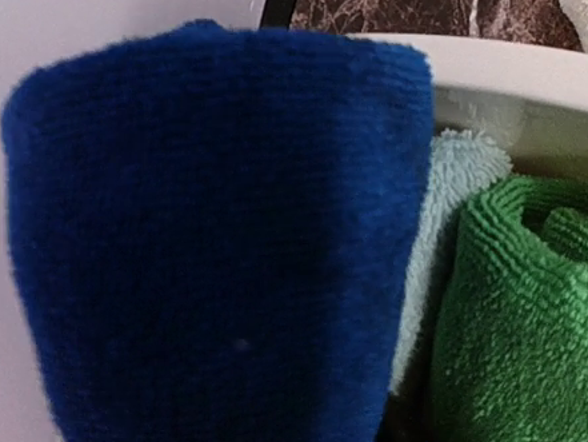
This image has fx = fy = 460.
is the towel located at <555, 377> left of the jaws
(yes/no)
No
